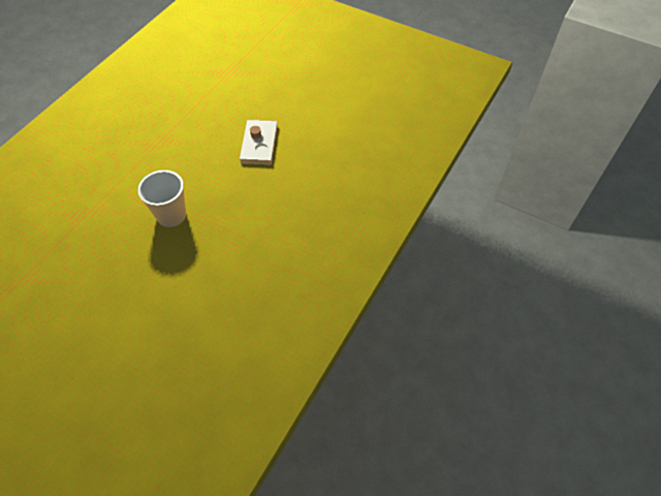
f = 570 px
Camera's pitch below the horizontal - 57°
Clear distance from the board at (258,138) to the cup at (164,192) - 13.5 centimeters
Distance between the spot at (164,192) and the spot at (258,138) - 21.0 centimeters
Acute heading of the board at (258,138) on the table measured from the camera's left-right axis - 87°
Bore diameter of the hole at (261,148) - 2.5 centimeters
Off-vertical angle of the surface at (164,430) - 90°
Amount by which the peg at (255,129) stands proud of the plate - 1.5 centimeters
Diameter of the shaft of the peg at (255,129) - 2.1 centimeters
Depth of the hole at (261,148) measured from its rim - 0.4 centimeters
